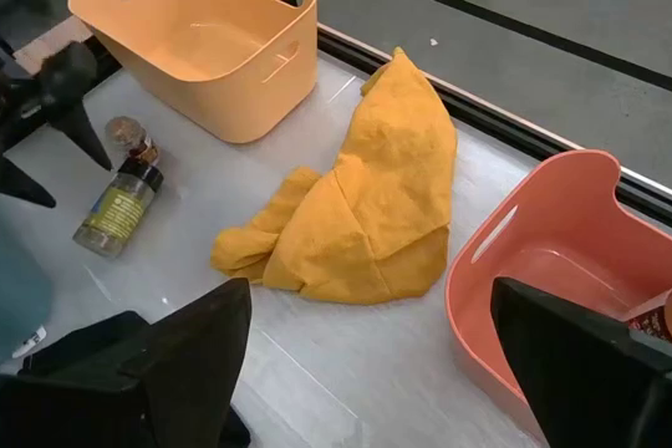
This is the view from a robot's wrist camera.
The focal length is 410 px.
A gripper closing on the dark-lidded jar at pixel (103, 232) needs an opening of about 4.5 cm.
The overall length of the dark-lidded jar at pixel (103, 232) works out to 10.7 cm.
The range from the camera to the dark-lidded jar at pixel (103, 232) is 40.6 cm.
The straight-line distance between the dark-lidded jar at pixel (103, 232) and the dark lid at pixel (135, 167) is 7.9 cm.
